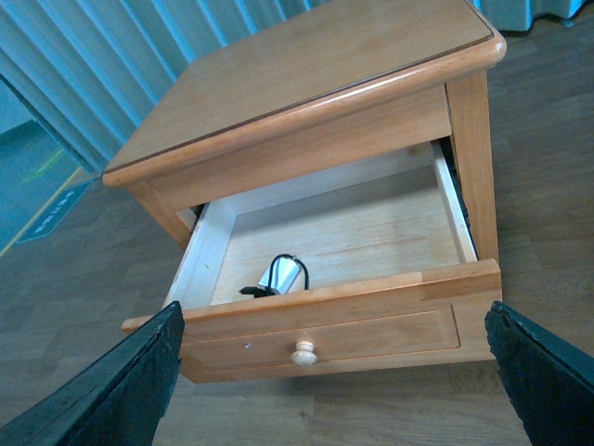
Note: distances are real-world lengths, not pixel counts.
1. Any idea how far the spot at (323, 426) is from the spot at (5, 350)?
around 1.16 m
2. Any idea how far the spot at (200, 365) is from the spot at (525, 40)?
around 1.47 m
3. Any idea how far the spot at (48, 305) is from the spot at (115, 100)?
around 0.92 m
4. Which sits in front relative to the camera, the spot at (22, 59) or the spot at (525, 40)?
the spot at (525, 40)
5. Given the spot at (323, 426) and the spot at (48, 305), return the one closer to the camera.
the spot at (323, 426)
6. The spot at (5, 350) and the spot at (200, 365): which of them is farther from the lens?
the spot at (5, 350)
